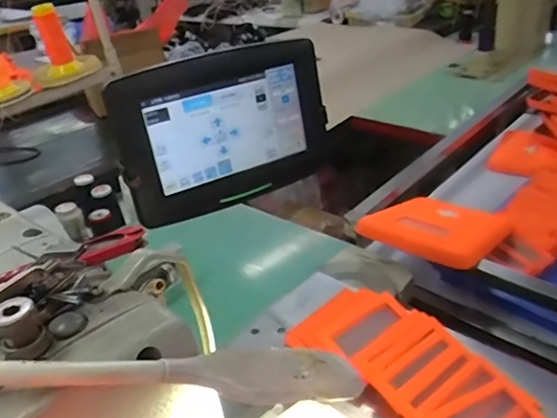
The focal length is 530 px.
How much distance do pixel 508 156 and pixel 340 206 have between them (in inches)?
23.20

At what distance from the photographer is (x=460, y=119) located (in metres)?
2.388

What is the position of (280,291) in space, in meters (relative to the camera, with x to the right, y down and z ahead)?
(0.003, 0.127, 0.802)

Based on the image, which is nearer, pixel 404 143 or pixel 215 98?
pixel 215 98

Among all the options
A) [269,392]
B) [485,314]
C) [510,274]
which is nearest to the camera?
[269,392]

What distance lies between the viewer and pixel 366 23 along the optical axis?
2090 mm

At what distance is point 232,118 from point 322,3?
1.923m

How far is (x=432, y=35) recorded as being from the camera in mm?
1916

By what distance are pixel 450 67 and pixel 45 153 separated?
147.8 centimetres

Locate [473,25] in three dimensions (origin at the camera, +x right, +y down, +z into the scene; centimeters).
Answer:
(62.3, -58.9, 168.2)

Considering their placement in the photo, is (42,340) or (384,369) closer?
(42,340)

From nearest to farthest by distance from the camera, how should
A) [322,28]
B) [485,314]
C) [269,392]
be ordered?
1. [269,392]
2. [485,314]
3. [322,28]

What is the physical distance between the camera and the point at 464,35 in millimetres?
1779

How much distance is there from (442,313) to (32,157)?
95.5cm

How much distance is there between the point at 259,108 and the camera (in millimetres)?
493

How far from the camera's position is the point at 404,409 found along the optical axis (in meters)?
0.460

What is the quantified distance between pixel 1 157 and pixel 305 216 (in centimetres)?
74.7

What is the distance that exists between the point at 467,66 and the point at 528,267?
4.239 ft

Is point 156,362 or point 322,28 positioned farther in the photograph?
point 322,28

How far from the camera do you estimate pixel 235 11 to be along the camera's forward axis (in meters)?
2.539

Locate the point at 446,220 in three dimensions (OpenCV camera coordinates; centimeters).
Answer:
(27.3, 1.9, 85.4)

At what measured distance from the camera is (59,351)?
0.209m

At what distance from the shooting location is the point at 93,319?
0.736 feet
